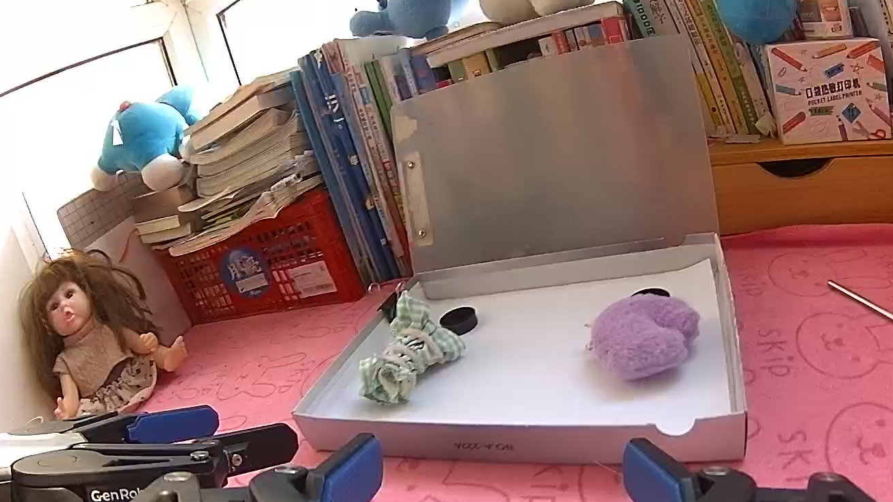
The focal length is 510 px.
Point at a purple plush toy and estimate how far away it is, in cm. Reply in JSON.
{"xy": [644, 334], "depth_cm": 31.0}
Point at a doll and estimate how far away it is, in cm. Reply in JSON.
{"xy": [93, 338], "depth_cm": 49.3}
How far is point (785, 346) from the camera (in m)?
0.311
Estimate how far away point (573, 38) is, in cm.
43.8
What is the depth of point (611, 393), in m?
0.321
